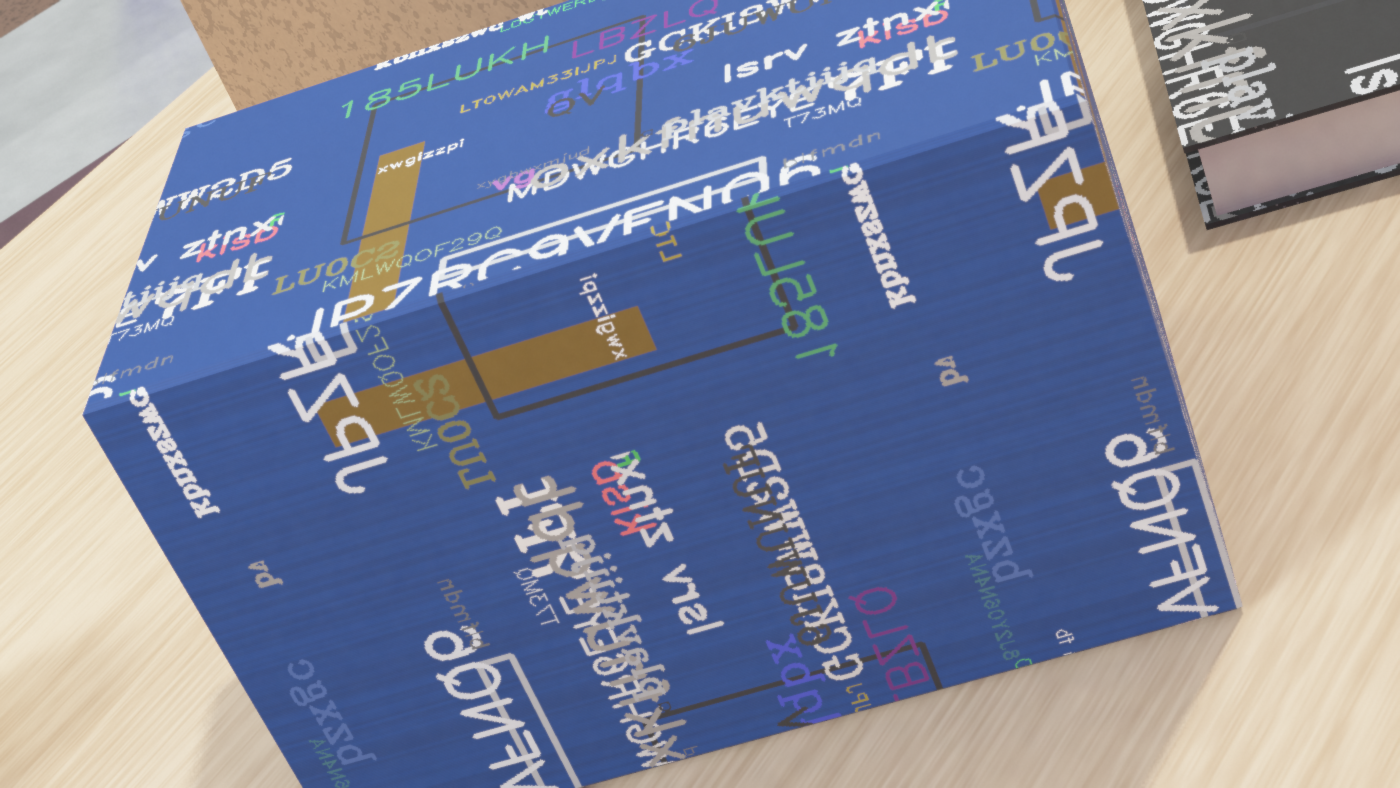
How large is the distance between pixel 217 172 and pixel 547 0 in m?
0.067

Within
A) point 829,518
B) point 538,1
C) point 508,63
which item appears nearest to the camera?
point 829,518

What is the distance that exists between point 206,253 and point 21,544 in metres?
0.129

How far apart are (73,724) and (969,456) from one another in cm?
15.1

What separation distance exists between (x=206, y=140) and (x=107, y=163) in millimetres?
210

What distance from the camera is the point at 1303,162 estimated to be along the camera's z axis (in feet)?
1.217

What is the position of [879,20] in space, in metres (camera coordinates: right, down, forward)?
(0.021, -0.043, 0.300)

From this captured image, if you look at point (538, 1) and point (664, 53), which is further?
point (538, 1)

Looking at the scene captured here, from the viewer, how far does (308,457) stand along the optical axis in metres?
0.295

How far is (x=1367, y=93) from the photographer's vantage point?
1.190ft

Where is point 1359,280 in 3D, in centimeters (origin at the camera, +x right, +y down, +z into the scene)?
(9.0, -1.5, 35.3)

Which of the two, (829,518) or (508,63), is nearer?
(829,518)

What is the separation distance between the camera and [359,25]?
410 millimetres

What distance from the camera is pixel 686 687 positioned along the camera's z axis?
0.313 m

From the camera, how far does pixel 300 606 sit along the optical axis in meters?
0.306

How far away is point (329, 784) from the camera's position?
12.67 inches

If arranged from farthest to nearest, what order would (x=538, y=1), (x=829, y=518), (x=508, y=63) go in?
1. (x=538, y=1)
2. (x=508, y=63)
3. (x=829, y=518)

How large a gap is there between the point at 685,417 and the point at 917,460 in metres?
0.027

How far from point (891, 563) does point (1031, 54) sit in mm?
62

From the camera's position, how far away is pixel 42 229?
0.526 meters

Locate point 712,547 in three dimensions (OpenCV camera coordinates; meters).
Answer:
(0.001, 0.018, 0.301)

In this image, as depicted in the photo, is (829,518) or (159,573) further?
(159,573)

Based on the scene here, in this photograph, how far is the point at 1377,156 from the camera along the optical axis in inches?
14.57
